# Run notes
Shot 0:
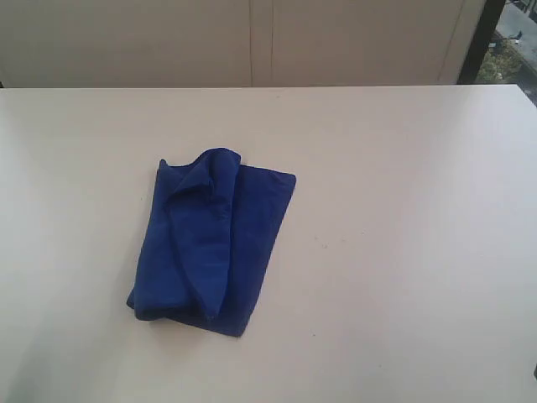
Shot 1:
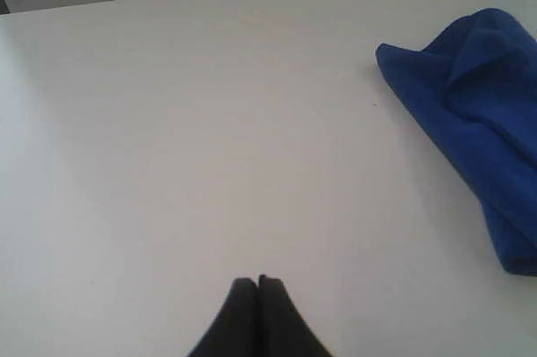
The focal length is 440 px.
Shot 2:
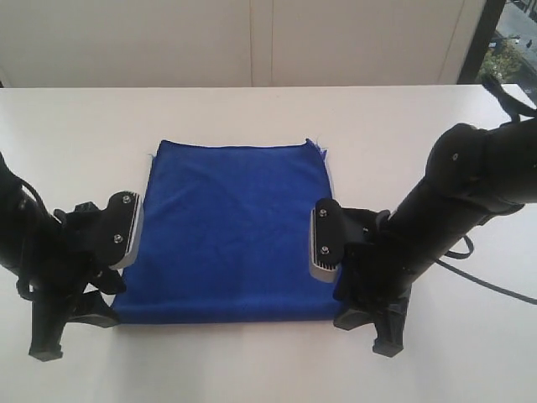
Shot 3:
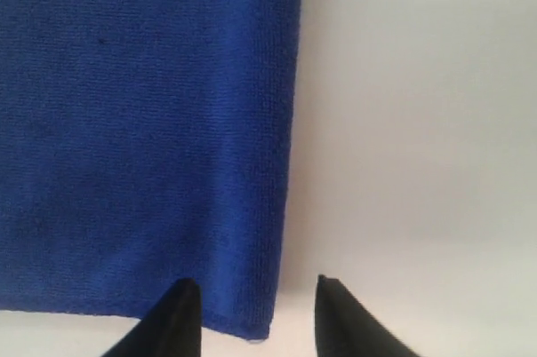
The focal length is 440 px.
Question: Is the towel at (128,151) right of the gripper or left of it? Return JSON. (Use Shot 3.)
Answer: {"answer": "left"}

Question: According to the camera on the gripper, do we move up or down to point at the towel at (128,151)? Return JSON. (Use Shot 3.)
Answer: {"answer": "up"}

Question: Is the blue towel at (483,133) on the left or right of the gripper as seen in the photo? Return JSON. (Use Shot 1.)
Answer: {"answer": "right"}

